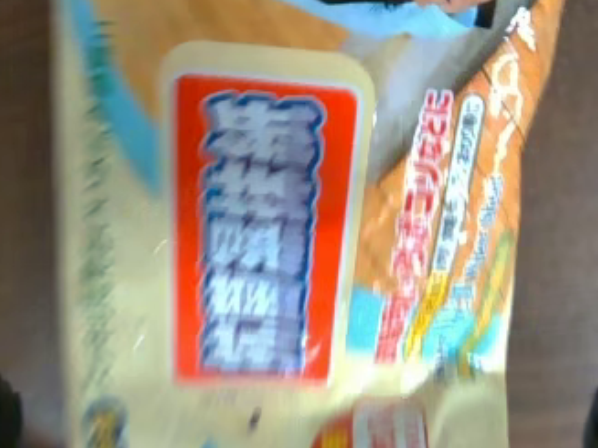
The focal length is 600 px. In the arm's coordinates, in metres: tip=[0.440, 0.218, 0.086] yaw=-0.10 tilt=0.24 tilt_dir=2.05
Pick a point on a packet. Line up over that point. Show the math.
Packet: at (291, 128)
Going straight down, the gripper lands at: (333, 276)
Gap right in the image: about -0.011 m
Gap up in the image: about 0.038 m
Image right, in the arm's axes = (cos(yaw), sin(yaw)) = (cos(-0.10), sin(-0.10)) = (0.995, -0.100)
Image up, in the arm's axes = (-sin(yaw), cos(yaw)) = (0.100, 0.995)
Move = gap right * image right + gap up * image up = -0.011 * (0.995, -0.100) + 0.038 * (0.100, 0.995) = (-0.007, 0.039) m
Target = tip + move = (0.440, 0.218) + (-0.007, 0.039) = (0.433, 0.257) m
Length of the move = sqrt((-0.007)^2 + 0.039^2) = 0.040 m
Lined up to begin with (within 0.02 m)? 0.040 >= 0.02, so no
